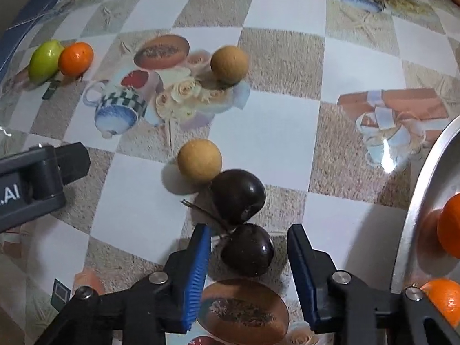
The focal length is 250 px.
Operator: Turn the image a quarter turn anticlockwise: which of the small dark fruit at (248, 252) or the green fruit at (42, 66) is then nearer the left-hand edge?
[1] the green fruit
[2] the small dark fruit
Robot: 1
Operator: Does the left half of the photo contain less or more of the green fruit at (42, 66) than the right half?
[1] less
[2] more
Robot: 2
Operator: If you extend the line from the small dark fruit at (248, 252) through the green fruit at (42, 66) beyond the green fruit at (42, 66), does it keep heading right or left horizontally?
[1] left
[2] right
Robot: 1
